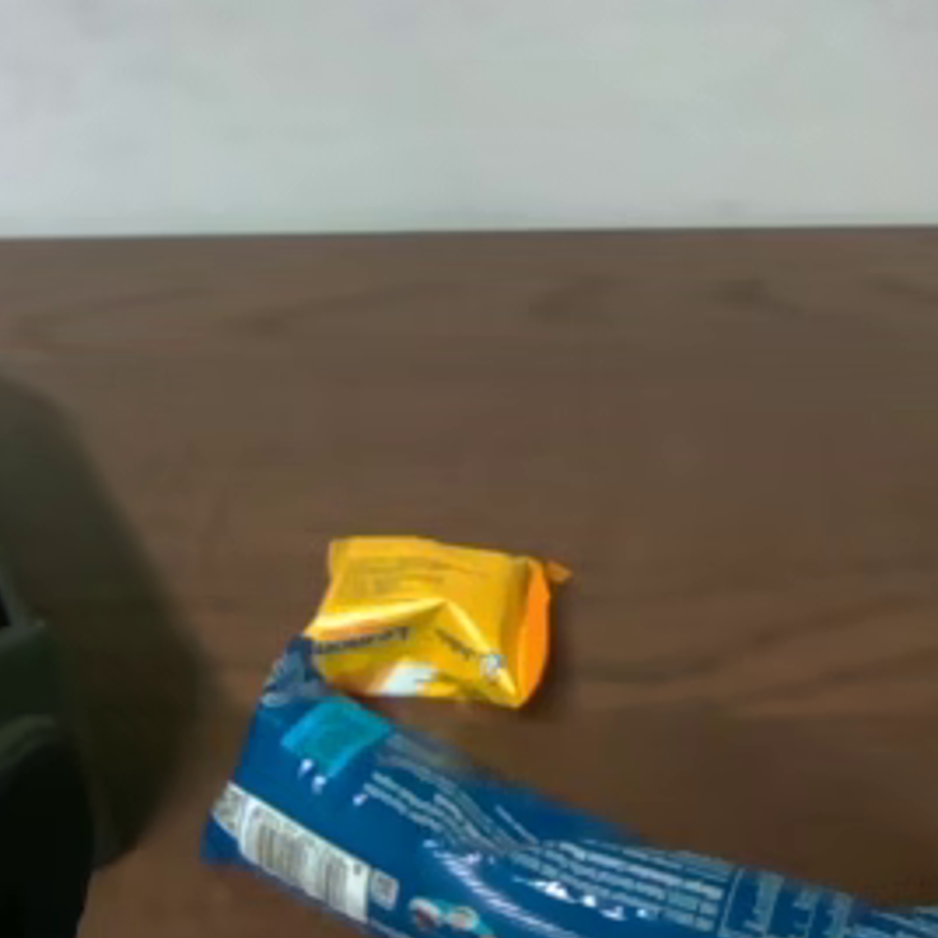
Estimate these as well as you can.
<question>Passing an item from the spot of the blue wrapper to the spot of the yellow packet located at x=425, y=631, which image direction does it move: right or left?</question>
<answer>left</answer>
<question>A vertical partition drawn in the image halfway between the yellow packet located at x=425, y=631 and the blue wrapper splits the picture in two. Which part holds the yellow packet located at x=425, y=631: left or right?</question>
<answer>left</answer>
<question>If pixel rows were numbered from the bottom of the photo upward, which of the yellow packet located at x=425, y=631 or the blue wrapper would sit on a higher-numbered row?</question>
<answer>the yellow packet</answer>
